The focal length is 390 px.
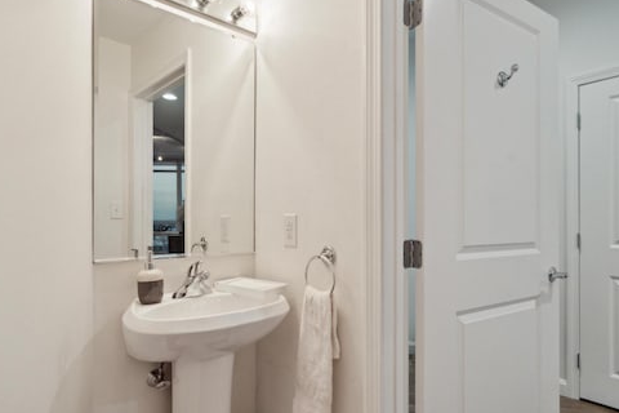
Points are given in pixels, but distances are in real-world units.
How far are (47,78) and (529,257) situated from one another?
1.84m

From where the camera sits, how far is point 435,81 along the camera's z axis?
1.27 metres

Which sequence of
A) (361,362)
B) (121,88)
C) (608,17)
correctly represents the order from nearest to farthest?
(361,362) < (121,88) < (608,17)

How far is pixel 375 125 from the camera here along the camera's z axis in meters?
1.21

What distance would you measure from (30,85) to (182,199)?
60 cm

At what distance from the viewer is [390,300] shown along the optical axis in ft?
4.01

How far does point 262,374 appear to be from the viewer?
5.68ft

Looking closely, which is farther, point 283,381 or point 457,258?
point 283,381

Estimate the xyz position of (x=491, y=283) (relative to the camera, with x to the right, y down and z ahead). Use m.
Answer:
(0.68, 0.28, 1.39)

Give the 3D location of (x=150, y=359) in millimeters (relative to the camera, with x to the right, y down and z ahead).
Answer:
(-500, 484, 1254)

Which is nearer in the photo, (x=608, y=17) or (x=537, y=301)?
(x=537, y=301)

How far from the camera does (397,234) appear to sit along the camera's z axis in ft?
4.05

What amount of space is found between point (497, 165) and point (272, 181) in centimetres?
90

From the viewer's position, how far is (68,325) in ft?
4.40

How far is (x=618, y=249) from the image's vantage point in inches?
87.3

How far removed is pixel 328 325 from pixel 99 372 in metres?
0.82

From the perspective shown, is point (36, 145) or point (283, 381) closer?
point (36, 145)

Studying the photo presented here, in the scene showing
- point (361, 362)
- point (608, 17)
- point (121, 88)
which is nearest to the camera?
point (361, 362)

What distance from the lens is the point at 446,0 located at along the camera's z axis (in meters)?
1.30

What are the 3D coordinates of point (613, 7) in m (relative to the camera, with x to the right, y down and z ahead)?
(1.82, -1.19, 2.26)

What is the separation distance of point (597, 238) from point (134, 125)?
2.62m

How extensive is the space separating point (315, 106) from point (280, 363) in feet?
3.45

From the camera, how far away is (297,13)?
62.5 inches
